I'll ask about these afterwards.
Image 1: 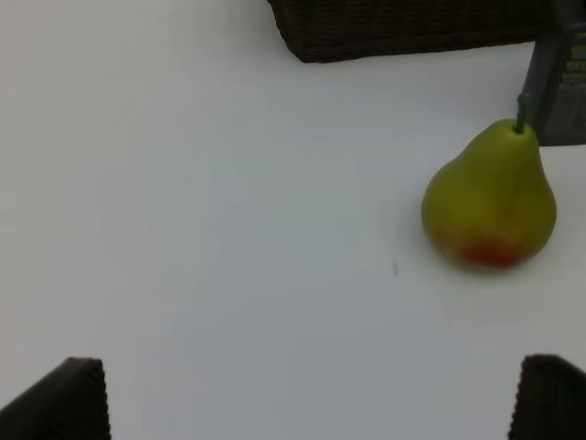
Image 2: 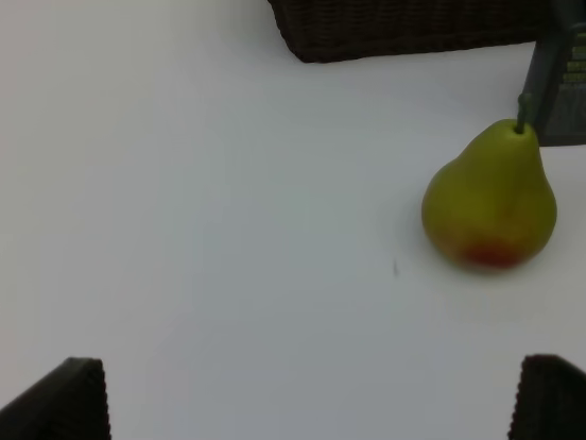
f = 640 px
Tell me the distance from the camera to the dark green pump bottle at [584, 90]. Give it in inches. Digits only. 15.1
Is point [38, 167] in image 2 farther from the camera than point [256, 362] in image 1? yep
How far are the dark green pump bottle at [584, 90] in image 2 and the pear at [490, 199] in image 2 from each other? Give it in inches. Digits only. 4.4
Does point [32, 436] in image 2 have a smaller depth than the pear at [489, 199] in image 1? yep
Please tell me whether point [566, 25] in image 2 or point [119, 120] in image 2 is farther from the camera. point [119, 120] in image 2
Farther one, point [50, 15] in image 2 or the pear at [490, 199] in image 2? point [50, 15] in image 2
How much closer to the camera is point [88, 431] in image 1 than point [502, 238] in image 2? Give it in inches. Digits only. 9.3
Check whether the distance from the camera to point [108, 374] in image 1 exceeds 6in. yep
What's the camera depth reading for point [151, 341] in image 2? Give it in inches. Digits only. 13.7
